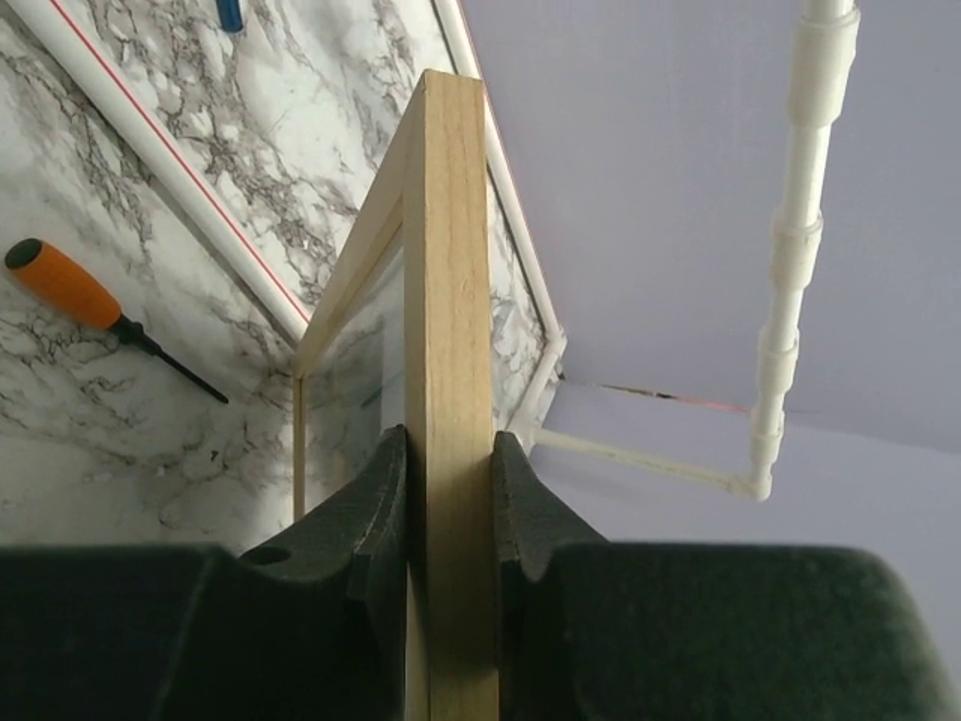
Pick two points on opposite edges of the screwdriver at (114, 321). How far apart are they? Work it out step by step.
Real size ~ 17.9 cm
Edge pixels: (13, 246), (221, 402)
Size in pixels = sqrt((221 - 13)**2 + (402 - 246)**2) = 260 px
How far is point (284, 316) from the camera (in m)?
0.490
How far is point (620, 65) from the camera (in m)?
0.627
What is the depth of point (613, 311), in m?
0.966
